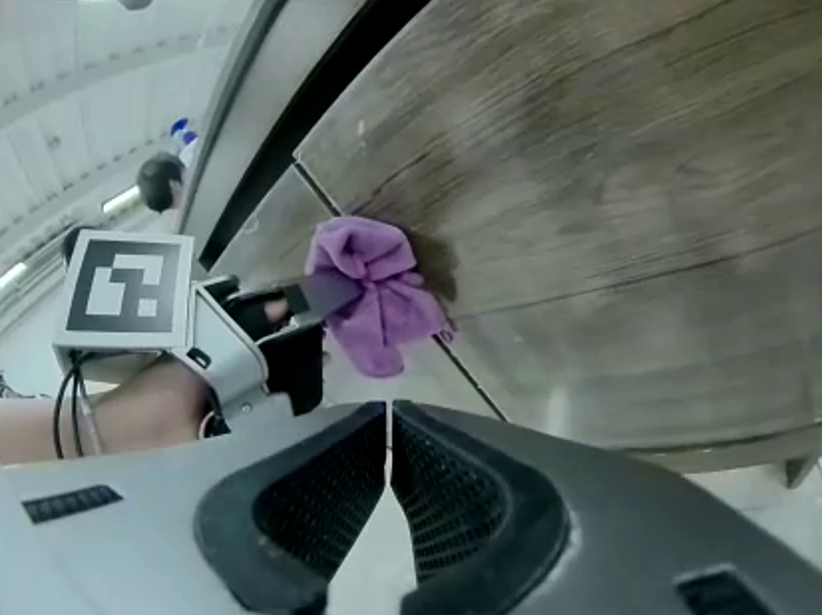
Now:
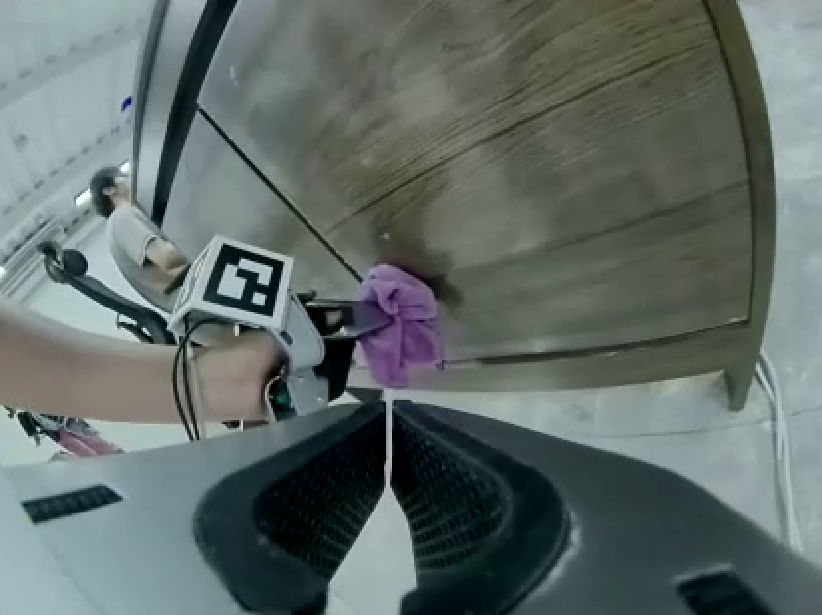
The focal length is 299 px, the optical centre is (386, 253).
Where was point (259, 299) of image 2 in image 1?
moved
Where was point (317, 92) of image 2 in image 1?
[490, 181]
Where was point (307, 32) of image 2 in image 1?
[500, 106]
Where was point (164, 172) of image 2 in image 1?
[226, 219]
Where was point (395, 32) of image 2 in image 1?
[625, 137]
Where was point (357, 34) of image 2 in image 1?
[574, 126]
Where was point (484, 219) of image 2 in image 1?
[643, 339]
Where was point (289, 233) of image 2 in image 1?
hidden
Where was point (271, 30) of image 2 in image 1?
[442, 90]
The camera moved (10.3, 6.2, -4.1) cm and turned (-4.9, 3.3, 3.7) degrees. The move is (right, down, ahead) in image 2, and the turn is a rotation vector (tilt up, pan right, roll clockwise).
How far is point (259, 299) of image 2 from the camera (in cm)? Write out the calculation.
In image 1: it moved, so can't triangulate
Estimated depth ≈ 20.5 cm
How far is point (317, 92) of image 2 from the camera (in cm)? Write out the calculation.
In image 1: (490, 181)
Lens distortion: too large to triangulate
Estimated depth ≈ 21.3 cm
